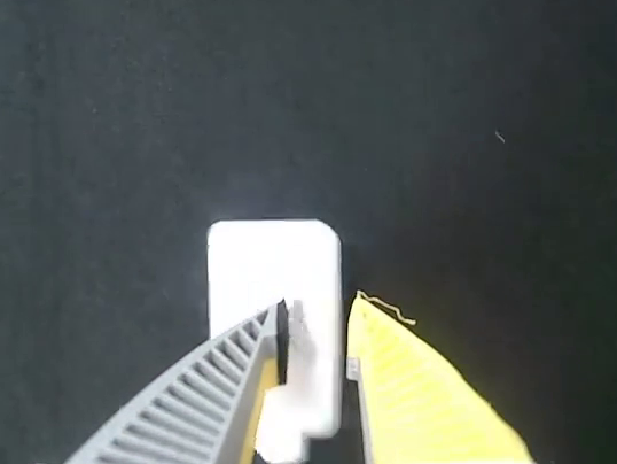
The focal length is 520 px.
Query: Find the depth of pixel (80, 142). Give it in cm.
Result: It's about 14.2 centimetres away.
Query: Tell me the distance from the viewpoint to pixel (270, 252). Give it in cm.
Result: About 12.1 centimetres.
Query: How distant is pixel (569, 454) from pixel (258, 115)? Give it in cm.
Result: I'd say 12.2 centimetres.
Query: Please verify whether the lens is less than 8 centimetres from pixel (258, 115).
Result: Nope.
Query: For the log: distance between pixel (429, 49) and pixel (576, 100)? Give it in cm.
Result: Best guess: 4.1 centimetres.
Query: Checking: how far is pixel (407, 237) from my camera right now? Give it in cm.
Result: 14.0 centimetres or so.
